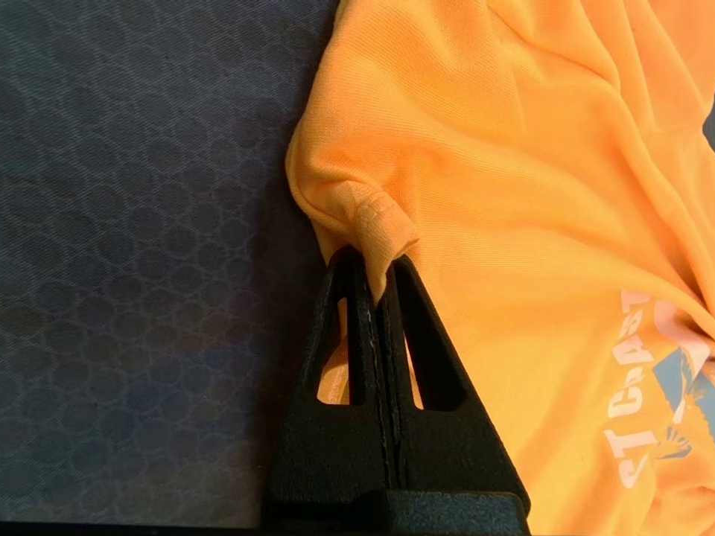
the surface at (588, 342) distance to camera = 193 millimeters
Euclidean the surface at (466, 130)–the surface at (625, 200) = 95 millimeters
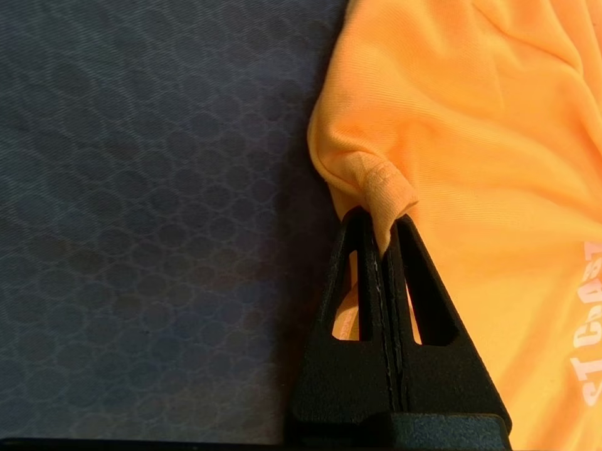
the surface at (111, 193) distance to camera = 101 millimeters
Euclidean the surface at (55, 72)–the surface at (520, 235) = 161 millimeters
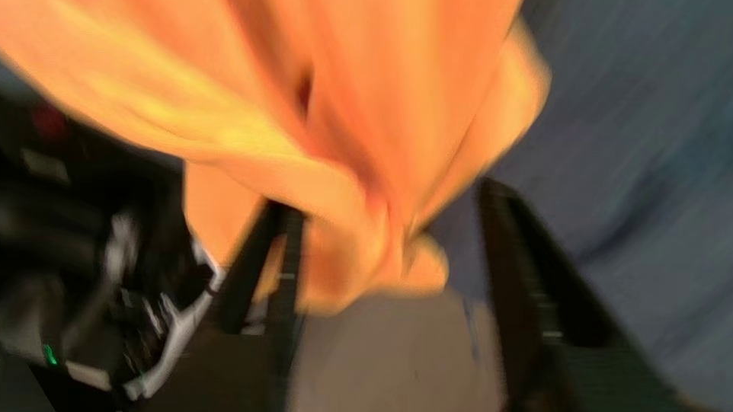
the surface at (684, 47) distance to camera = 128 millimeters
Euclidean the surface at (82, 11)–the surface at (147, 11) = 14 millimeters
